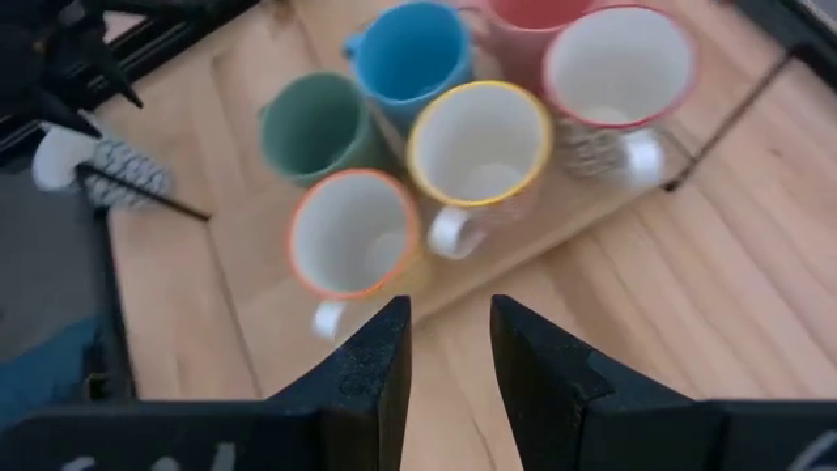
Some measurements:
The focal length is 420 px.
Tell me which is farther from the gripper's fingertips, the yellow-rimmed white mug at (480, 136) or the blue mug at (408, 54).
the blue mug

From the blue mug at (408, 54), which vertical direction in the image leads to the teal green mug at (321, 138)? Say up or down.
down

State whether the teal green mug at (321, 138) lies to the right or left of the yellow-rimmed white mug at (480, 136) as seen in the image.
left

